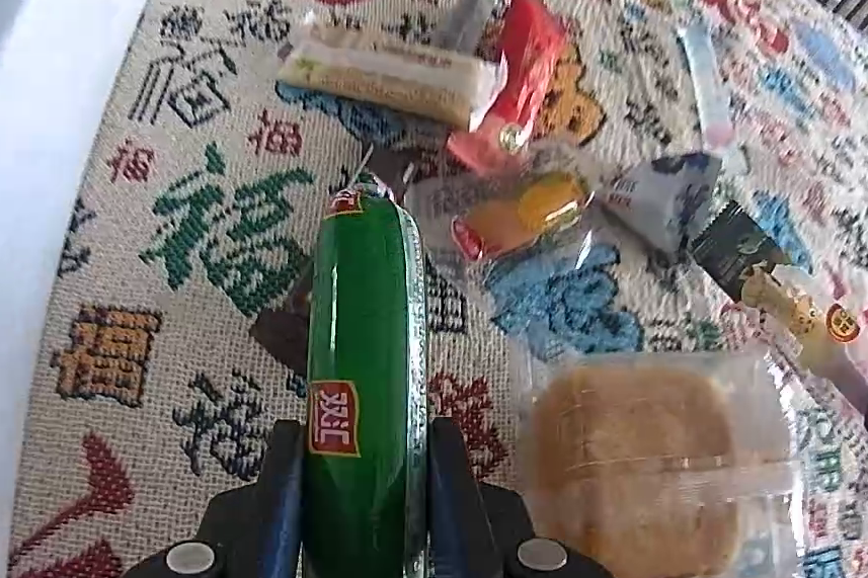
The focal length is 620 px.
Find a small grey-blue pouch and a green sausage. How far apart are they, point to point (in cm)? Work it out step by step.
Small grey-blue pouch: pixel (669, 191), depth ≈ 25.5 cm
Green sausage: pixel (363, 394), depth ≈ 10.8 cm
Difference across the image ≈ 15.0 cm
Depth difference = 25.5 - 10.8 = 14.7 cm
Distance = sqrt(difference across the image^2 + depth difference^2) = sqrt(15.0^2 + 14.7^2) = 21.0 cm
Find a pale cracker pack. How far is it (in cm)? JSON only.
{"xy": [391, 70], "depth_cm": 25.9}
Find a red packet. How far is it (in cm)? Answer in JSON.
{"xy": [518, 70], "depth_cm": 27.2}
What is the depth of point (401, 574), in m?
0.097
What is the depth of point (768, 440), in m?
0.180
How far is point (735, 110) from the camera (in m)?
0.358
